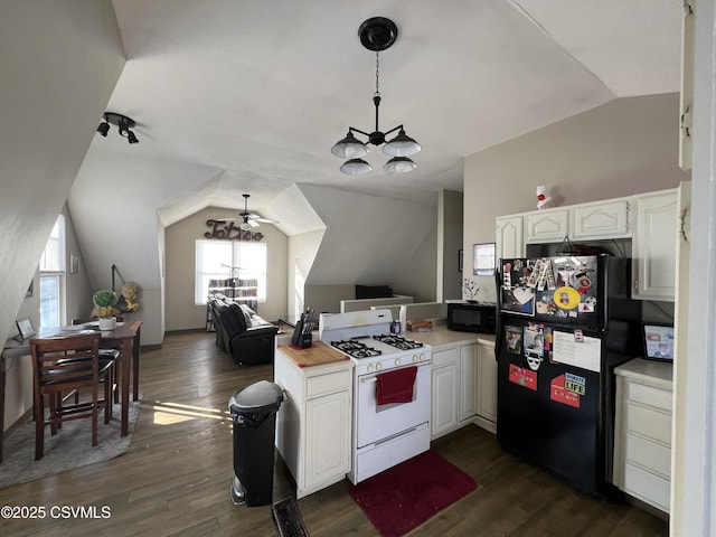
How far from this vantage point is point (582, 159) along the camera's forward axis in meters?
2.70

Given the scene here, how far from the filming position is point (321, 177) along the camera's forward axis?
4691mm

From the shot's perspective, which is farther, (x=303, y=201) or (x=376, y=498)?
(x=303, y=201)

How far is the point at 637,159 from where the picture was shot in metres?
2.38

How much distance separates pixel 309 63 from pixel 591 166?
8.21ft

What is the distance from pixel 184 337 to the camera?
6.23 metres

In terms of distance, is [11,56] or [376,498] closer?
[11,56]

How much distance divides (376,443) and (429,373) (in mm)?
659

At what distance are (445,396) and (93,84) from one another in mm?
3190

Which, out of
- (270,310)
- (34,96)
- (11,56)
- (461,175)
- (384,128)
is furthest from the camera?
(270,310)

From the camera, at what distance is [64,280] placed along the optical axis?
3.96 meters

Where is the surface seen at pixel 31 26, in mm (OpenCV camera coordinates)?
(-1078, -801, 992)

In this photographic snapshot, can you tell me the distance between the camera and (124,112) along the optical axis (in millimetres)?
2672

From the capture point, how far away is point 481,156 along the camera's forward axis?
11.6 feet

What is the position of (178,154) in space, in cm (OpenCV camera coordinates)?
(-222, -140, 371)

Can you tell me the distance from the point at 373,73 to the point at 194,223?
6.05 meters

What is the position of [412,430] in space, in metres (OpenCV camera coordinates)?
(0.43, 1.28, 2.37)

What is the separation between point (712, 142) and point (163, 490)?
2991 mm

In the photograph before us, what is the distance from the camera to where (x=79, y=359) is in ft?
7.89

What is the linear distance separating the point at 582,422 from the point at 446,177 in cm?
347

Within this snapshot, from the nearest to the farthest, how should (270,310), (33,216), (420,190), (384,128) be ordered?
(33,216), (384,128), (420,190), (270,310)

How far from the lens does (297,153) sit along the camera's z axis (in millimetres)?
3682
